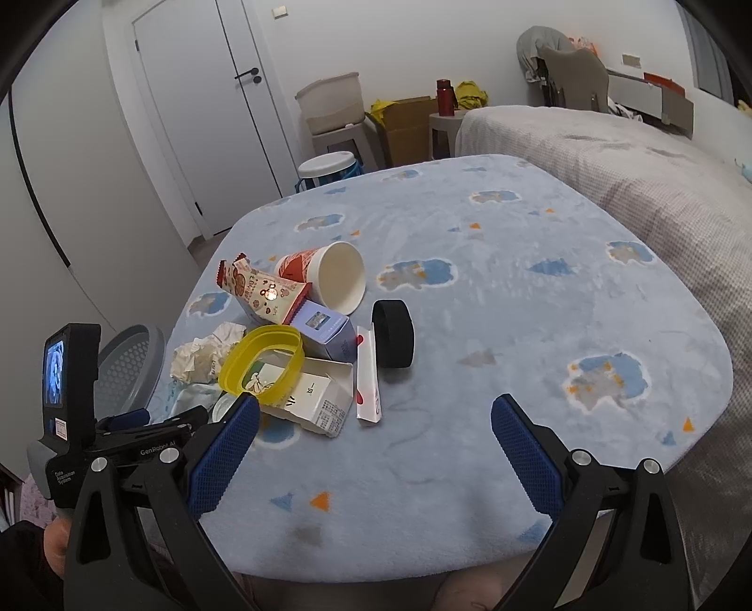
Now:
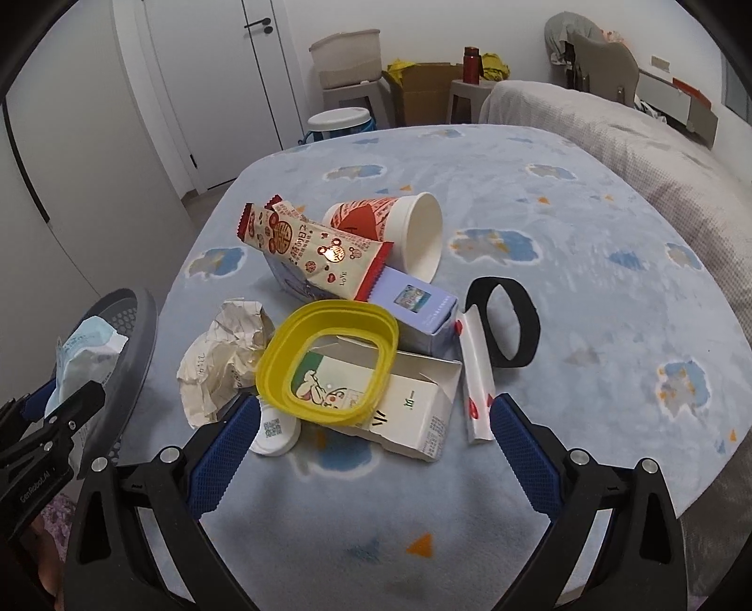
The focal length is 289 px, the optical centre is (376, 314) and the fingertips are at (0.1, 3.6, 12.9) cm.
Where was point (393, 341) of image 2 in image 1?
[299, 350]
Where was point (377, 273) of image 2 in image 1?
[299, 305]
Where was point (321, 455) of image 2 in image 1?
[263, 433]
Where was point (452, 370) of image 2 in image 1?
[347, 370]
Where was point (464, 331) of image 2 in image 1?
[364, 342]
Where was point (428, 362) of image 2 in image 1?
[329, 364]
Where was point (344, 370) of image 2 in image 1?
[274, 371]
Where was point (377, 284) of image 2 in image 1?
[298, 313]
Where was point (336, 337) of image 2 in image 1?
[273, 350]
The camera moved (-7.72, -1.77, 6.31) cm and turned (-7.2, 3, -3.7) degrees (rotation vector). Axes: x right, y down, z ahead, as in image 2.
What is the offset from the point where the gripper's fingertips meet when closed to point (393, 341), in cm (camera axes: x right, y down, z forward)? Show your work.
In image 1: (299, 350)
Lens distortion: small
Without the rotation = (299, 350) rotated by (7.2, -3, 3.7) degrees = (282, 308)
Shift in x = 282 − 393 = -111 px
Pixels from centre = 282 − 376 = -94 px
Depth = (focal length × move right − pixels from centre × move ahead) ÷ shift = (289 × (-7.72) − (-94) × 6.31) ÷ (-111) = (-2231.08 − (-593.14)) ÷ (-111) = -1637.94 ÷ (-111) = 14.8 cm
Right of the camera = (x − centre x) × depth ÷ focal length = (393 − 376) × 14.8 ÷ 289 = 0.9 cm
Down from the camera = (y − centre y) × depth ÷ focal length = (341 − 314) × 14.8 ÷ 289 = 1.4 cm
From the fingertips = (right, down, depth) − fingertips = (0.9, 1.4, 14.8) − (0.1, 3.6, 12.9) = (0.8, -2.2, 1.9) cm
Between the fingers? no
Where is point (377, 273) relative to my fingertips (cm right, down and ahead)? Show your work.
In image 1: (299, 305)
Lens distortion: small
Without the rotation = (299, 305) rotated by (7.2, -3, 3.7) degrees = (283, 262)
Shift in x = 283 − 377 = -94 px
Pixels from centre = 283 − 376 = -93 px
Depth = (focal length × move right − pixels from centre × move ahead) ÷ shift = (289 × (-7.72) − (-93) × 6.31) ÷ (-94) = (-2231.08 − (-586.83)) ÷ (-94) = -1644.25 ÷ (-94) = 17.5 cm
Right of the camera = (x − centre x) × depth ÷ focal length = (377 − 376) × 17.5 ÷ 289 = 0.1 cm
Down from the camera = (y − centre y) × depth ÷ focal length = (273 − 314) × 17.5 ÷ 289 = -2.5 cm
From the fingertips = (right, down, depth) − fingertips = (0.1, -2.5, 17.5) − (0.1, 3.6, 12.9) = (0.0, -6.1, 4.6) cm
Between the fingers? no
